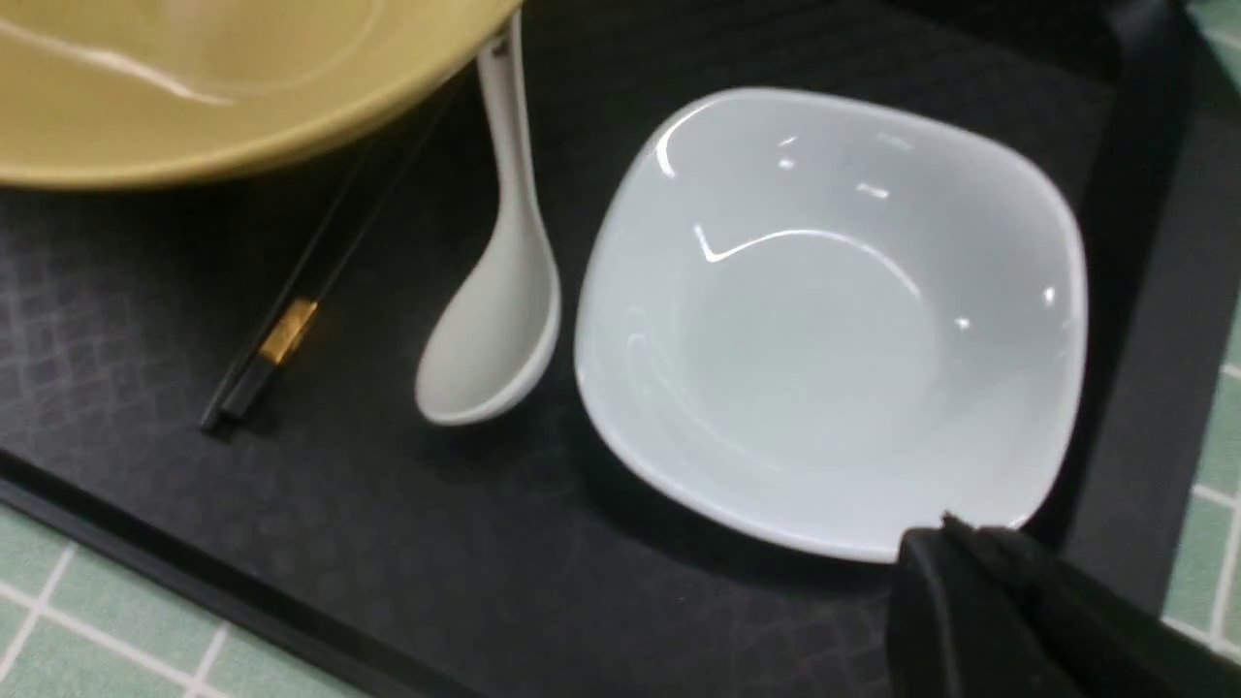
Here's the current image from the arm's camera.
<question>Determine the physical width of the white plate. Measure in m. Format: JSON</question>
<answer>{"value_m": 0.130}</answer>
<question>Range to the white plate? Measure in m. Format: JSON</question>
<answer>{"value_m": 0.262}</answer>
